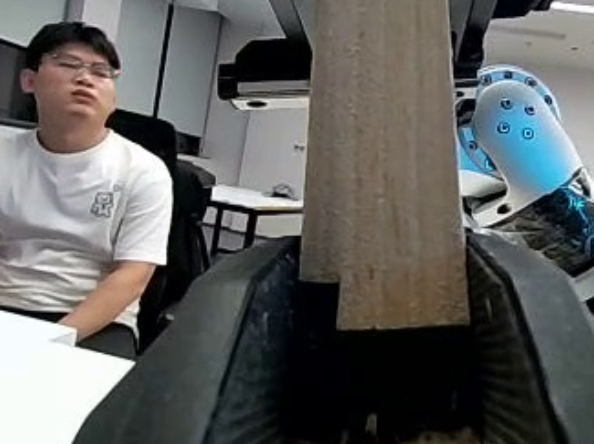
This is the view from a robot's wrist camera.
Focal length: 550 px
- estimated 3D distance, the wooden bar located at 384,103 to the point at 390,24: 19 mm
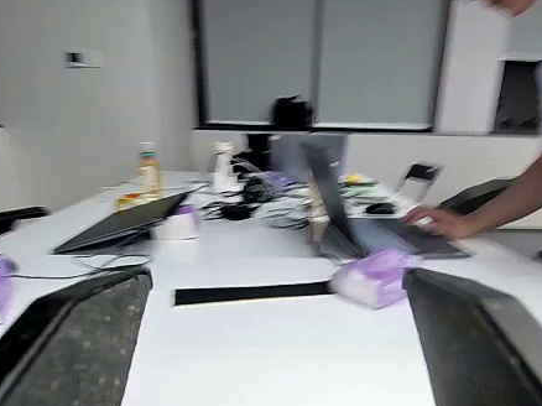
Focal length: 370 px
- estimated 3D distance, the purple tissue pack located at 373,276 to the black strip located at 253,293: 191 mm
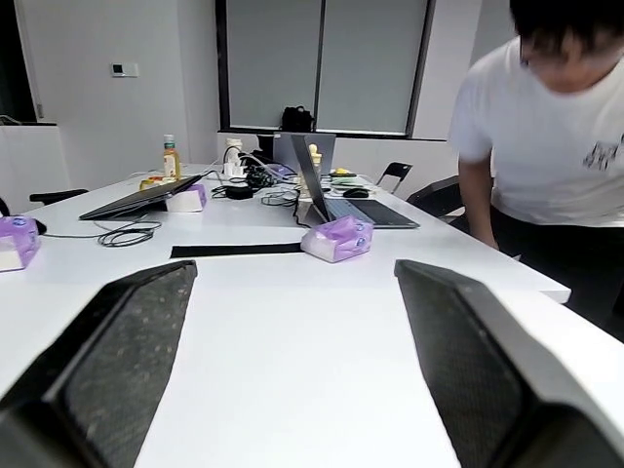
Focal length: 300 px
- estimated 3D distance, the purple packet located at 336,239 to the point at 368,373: 294 mm
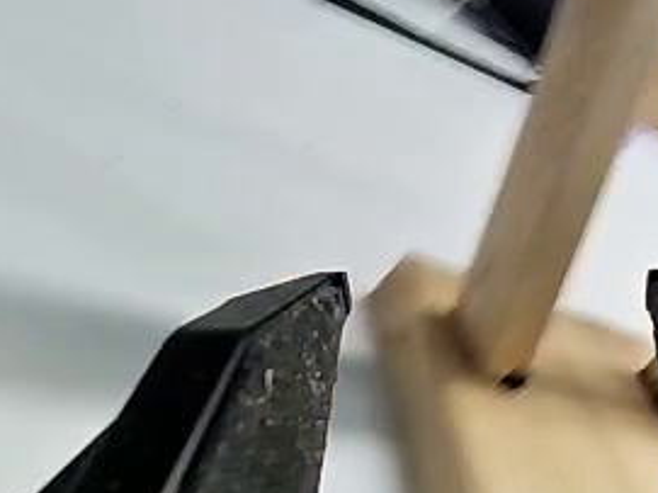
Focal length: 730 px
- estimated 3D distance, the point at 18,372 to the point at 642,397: 208 mm
